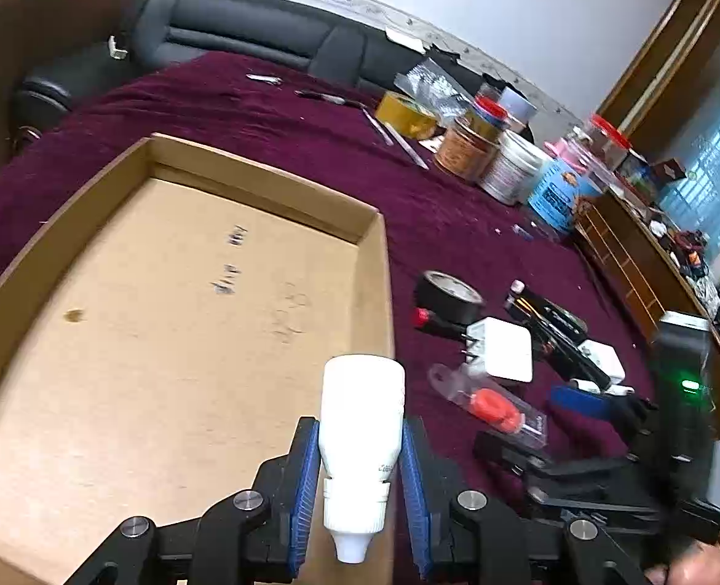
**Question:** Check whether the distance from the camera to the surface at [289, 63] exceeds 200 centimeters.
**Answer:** no

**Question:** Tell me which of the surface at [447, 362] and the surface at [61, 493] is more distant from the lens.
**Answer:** That would be the surface at [447, 362].

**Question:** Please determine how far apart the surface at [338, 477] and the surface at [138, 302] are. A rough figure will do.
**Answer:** Straight line: 16 centimeters.

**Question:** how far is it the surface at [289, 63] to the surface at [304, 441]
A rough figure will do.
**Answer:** Estimated: 148 centimeters.

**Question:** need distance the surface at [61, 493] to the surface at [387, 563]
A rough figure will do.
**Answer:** approx 14 centimeters

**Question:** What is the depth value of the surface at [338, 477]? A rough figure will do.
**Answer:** Close to 9 centimeters.

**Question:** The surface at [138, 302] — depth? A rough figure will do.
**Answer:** Its depth is about 19 centimeters.

